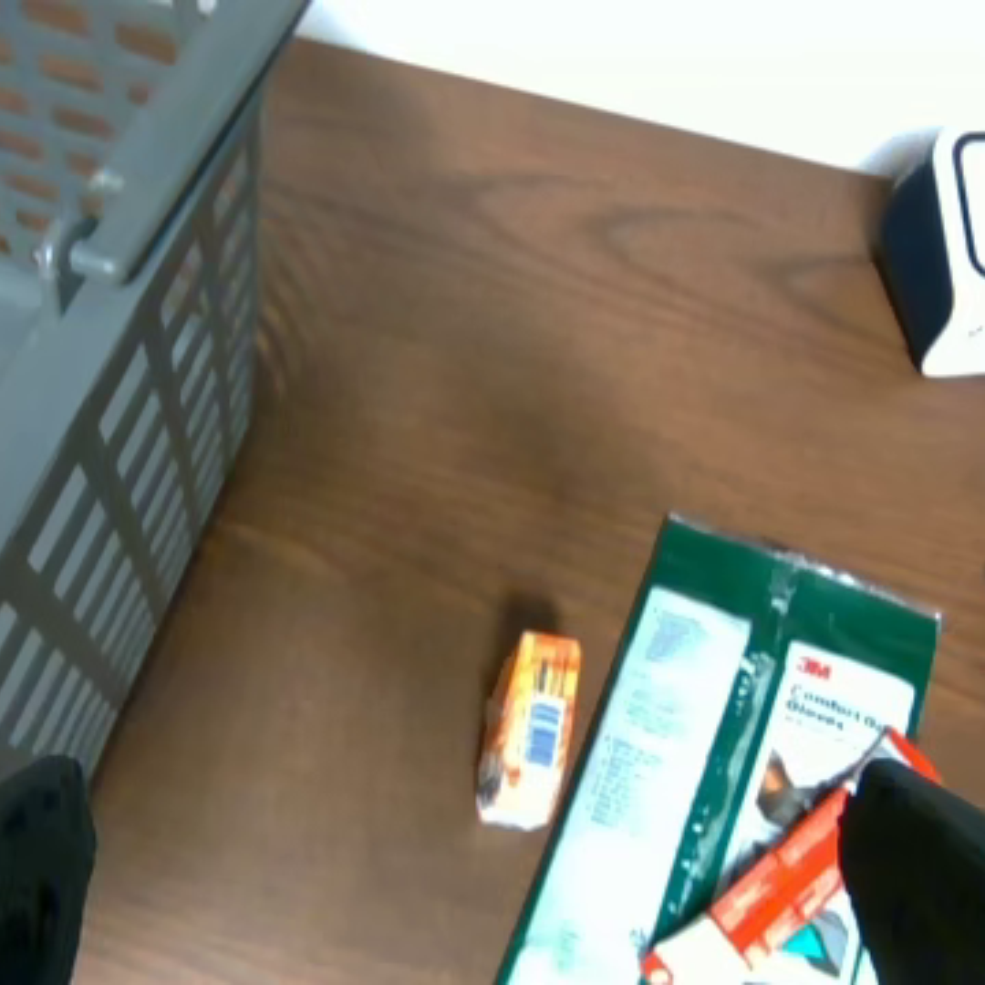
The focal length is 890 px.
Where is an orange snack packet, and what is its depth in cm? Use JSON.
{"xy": [523, 756], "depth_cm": 35.5}
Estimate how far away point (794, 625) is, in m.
0.425
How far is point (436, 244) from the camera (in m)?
0.521
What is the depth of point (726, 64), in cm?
54.0
